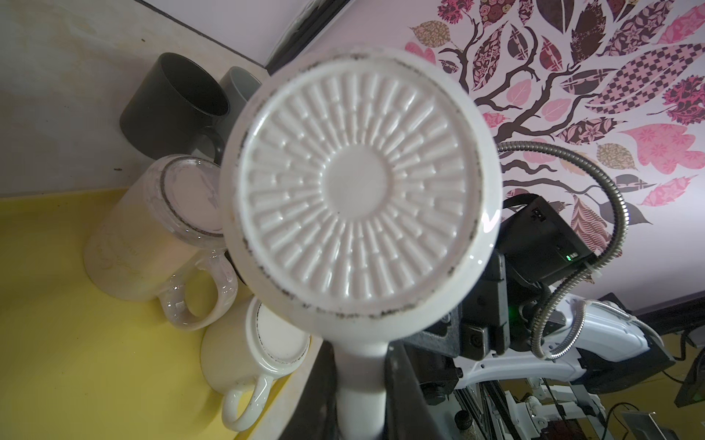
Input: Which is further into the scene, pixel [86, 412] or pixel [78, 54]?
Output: pixel [78, 54]
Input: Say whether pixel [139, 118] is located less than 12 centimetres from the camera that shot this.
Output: no
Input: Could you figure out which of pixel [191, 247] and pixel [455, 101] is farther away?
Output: pixel [191, 247]
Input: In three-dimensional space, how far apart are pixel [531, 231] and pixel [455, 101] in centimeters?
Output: 19.3 centimetres
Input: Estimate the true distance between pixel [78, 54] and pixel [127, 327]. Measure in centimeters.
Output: 30.8 centimetres
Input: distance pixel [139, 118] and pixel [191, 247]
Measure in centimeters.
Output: 20.0 centimetres
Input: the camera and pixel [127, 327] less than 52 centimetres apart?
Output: yes
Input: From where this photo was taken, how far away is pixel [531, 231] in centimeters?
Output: 21.1 centimetres
